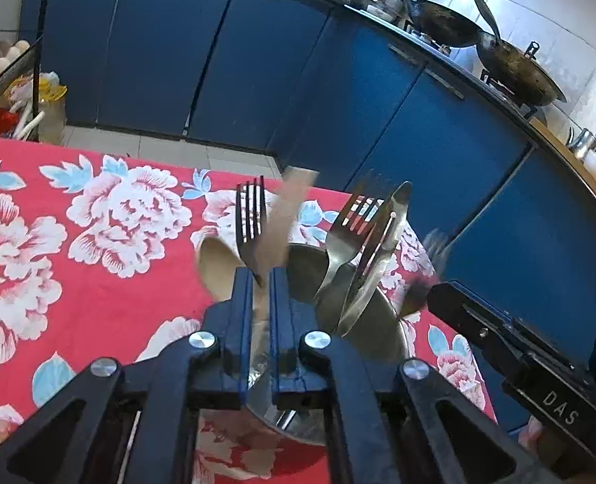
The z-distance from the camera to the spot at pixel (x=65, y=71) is 78.0 cm.
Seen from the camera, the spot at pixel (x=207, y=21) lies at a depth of 85.6 cm.
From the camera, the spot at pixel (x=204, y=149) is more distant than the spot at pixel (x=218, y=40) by 34.4 cm.
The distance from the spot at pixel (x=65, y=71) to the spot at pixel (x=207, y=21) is 55.8 cm.
